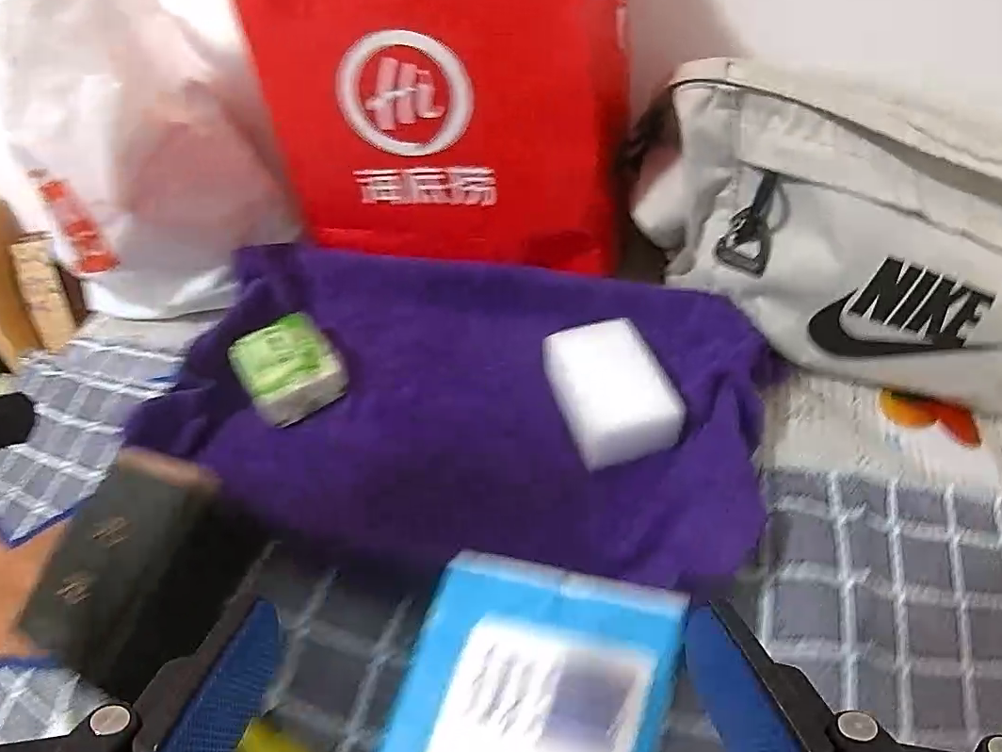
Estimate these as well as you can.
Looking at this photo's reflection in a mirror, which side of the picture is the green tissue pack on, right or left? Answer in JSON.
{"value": "right"}
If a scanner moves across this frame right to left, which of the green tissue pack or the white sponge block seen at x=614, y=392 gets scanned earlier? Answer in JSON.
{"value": "the white sponge block"}
